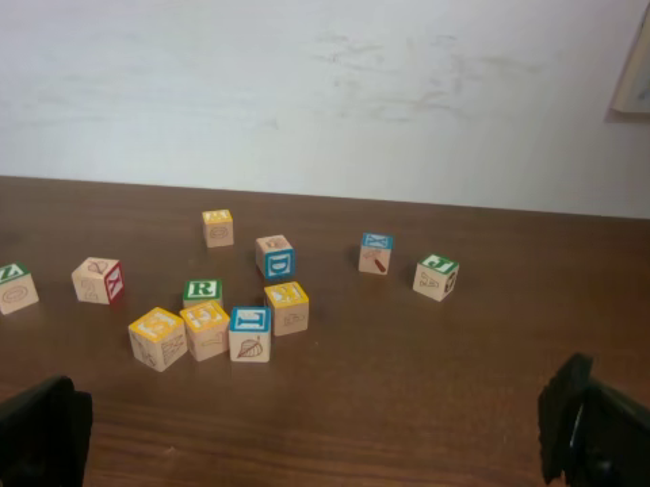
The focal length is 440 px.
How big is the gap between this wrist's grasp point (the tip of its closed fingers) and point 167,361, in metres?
0.262

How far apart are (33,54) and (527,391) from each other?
2.237 ft

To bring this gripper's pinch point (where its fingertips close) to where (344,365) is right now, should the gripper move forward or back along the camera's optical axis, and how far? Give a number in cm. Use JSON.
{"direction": "forward", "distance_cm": 25.1}

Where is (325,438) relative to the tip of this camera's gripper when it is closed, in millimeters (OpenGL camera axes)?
(7, -93, -191)

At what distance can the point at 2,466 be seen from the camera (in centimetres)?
6.4

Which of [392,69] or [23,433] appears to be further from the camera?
[392,69]

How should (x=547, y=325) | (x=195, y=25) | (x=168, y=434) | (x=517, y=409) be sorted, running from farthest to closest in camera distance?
(x=195, y=25)
(x=547, y=325)
(x=517, y=409)
(x=168, y=434)

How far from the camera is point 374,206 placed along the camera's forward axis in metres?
0.621

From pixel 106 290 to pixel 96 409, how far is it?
0.125m

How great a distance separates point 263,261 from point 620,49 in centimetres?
49.0

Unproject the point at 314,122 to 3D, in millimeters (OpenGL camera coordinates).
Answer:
(-15, 162, -589)

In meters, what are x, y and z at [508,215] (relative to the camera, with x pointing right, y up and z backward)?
(0.250, 0.038, -0.619)

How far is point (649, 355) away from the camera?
38.5 cm

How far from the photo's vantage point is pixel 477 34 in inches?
21.03

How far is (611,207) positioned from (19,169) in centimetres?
86.5

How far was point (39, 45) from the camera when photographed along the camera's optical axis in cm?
54.6

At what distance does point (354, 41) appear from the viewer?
0.540 m

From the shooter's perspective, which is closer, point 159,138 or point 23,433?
point 23,433

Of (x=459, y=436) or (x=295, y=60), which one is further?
(x=295, y=60)

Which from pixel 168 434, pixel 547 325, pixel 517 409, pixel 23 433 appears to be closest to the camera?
pixel 23 433

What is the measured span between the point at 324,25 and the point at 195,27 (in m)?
0.160

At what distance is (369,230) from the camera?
1.822 ft

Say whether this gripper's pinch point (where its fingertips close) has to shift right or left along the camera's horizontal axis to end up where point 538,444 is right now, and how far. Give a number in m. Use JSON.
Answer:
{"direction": "right", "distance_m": 0.146}

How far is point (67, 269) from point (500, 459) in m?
0.418

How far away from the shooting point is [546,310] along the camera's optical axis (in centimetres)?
43.1

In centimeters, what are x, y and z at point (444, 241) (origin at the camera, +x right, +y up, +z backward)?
(14.3, 0.2, -54.2)

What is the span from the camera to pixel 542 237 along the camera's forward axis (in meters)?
0.571
